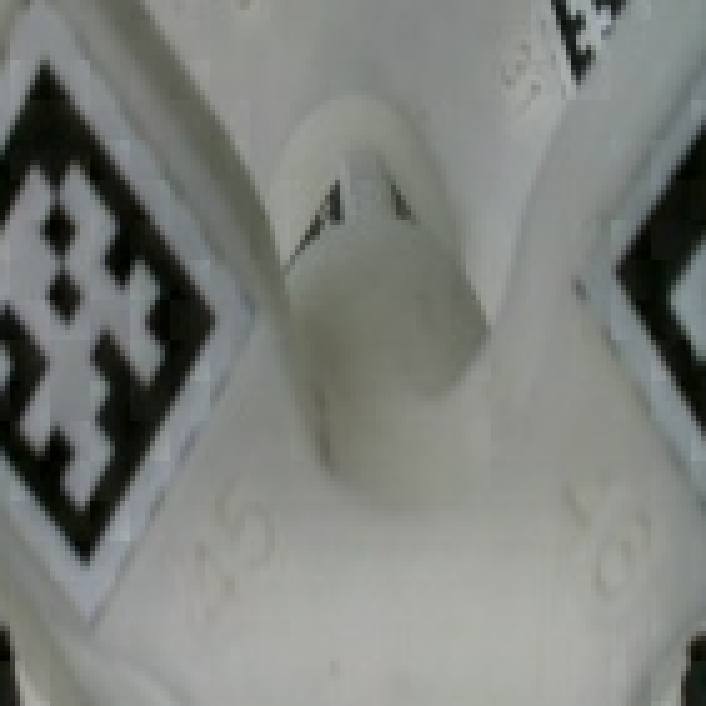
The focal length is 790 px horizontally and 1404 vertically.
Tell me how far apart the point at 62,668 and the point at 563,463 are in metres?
0.156

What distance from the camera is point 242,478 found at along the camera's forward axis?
7.6cm

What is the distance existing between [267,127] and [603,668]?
0.375 feet

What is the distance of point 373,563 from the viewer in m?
0.079

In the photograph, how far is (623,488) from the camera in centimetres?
7.9

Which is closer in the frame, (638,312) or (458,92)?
(638,312)

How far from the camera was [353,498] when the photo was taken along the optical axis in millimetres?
77

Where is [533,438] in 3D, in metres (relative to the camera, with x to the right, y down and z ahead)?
(0.017, 0.005, 0.078)

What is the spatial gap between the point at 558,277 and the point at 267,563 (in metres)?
0.032

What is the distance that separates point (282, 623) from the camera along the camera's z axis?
0.261 ft

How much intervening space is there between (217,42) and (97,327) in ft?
0.350

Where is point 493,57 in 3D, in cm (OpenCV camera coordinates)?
(3.1, -3.7, 17.7)

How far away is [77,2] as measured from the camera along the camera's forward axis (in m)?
0.066

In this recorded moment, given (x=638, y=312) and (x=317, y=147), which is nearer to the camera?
(x=638, y=312)

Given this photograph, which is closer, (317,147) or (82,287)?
(82,287)

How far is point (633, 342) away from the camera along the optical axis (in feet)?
0.248

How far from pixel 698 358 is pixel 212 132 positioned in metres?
0.047

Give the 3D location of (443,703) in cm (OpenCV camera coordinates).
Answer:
(0.9, 2.0, 8.2)

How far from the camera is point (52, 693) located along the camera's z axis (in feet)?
0.635

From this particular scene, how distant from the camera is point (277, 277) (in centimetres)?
7.7

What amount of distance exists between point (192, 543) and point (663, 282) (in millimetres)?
46
